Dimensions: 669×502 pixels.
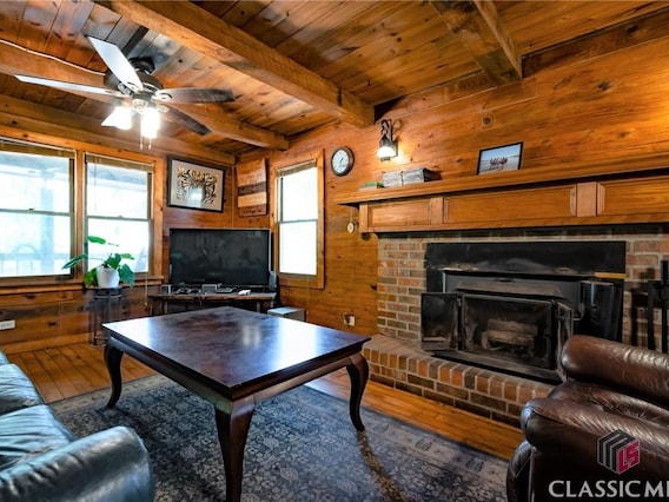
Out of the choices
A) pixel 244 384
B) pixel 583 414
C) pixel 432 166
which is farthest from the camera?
pixel 432 166

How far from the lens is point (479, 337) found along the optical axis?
254cm

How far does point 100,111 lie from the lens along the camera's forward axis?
11.2 ft

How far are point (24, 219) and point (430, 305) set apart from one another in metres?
3.81

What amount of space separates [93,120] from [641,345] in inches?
195

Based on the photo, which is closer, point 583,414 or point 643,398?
point 583,414

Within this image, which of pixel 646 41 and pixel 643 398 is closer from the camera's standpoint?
pixel 643 398

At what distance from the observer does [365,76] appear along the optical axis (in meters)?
2.79

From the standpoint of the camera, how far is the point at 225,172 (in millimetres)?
4820

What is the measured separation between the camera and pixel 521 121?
260 cm

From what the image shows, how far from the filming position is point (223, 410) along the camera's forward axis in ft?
4.33

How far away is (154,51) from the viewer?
2.35m

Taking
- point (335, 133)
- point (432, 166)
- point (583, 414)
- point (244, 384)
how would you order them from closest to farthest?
1. point (583, 414)
2. point (244, 384)
3. point (432, 166)
4. point (335, 133)

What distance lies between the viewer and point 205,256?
4.06 meters

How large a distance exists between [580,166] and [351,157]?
1.96m

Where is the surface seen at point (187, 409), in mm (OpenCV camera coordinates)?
(-929, 999, 2158)

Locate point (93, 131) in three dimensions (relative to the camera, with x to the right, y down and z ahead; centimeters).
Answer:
(-257, -128, 360)

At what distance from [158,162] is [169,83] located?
1.54 metres

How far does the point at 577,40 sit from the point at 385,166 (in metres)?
1.57

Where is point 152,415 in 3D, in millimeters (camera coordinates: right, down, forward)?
(-1110, 999, 2071)

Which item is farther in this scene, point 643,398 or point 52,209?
point 52,209

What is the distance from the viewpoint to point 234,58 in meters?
2.13

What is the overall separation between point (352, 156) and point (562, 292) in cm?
215
